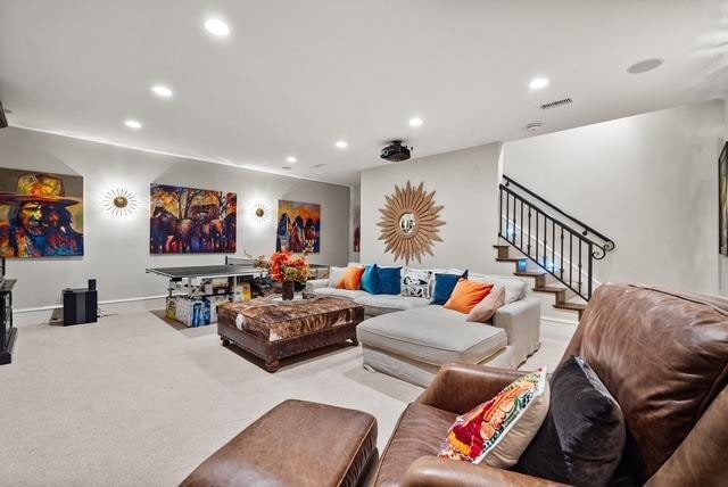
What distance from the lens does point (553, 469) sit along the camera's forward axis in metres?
0.93

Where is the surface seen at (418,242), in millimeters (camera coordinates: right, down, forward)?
(940, -10, 5773)

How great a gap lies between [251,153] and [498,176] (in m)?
3.87

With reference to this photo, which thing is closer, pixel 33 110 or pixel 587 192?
pixel 33 110

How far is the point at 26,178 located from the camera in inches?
170

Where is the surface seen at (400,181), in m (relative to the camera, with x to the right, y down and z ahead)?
(0.67, -1.13, 6.04)

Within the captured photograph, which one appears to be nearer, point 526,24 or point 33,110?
point 526,24

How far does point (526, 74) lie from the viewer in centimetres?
280

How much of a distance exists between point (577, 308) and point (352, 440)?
379 centimetres

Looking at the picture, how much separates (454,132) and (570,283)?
104 inches

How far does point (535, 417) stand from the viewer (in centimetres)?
98

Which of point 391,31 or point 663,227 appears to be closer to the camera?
point 391,31

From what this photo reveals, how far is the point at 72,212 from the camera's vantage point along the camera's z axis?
4629mm

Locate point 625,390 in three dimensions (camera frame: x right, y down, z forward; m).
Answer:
(0.77, 0.43, 0.98)

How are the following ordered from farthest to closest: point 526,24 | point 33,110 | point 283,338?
point 33,110 > point 283,338 > point 526,24

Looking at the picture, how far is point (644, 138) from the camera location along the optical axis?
427 cm

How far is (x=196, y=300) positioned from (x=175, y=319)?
22.9 inches

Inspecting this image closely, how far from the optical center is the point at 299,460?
121 cm

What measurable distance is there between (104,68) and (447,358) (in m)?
3.62

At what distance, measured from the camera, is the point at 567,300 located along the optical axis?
4480 millimetres

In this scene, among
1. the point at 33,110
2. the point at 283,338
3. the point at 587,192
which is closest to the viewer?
the point at 283,338

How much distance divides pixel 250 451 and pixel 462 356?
165 cm

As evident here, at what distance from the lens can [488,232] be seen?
193 inches
